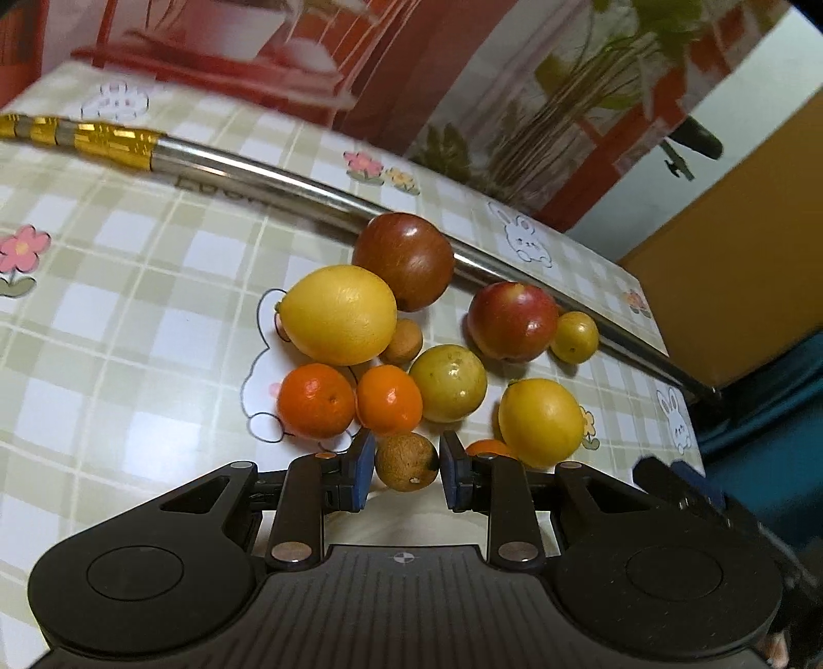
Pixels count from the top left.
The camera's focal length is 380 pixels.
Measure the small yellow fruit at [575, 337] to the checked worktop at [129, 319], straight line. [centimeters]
approximately 31.3 centimeters
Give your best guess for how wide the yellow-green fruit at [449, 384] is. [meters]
approximately 0.039 meters
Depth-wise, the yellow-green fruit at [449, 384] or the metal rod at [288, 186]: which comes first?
the yellow-green fruit
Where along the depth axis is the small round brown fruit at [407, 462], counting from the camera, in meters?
approximately 0.130 meters
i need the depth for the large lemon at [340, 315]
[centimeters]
approximately 17.6 centimeters
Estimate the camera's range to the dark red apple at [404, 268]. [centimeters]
approximately 20.9 centimeters
